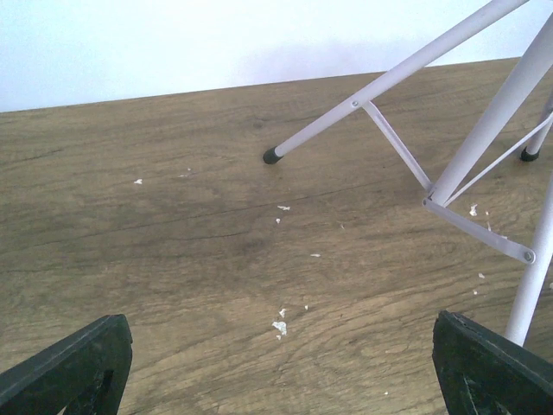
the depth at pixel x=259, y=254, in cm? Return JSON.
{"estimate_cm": 37.2}

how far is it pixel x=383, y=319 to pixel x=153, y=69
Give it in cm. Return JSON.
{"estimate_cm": 44.4}

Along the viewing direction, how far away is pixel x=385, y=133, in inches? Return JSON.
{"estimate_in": 13.6}

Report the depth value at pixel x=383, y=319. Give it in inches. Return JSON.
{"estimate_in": 13.3}

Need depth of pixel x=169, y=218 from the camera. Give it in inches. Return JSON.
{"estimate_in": 15.5}

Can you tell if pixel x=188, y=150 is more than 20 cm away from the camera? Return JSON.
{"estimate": true}

